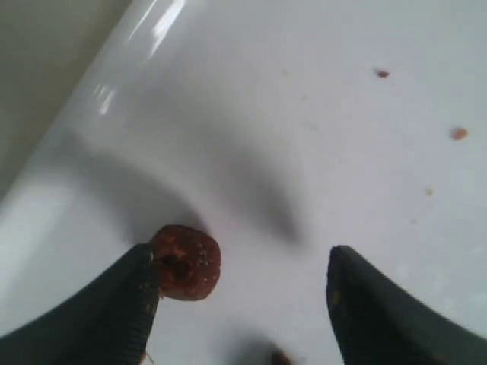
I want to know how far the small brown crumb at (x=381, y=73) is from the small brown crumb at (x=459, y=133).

Approx. 3.3 cm

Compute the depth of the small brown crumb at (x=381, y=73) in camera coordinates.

Approx. 13.2 cm

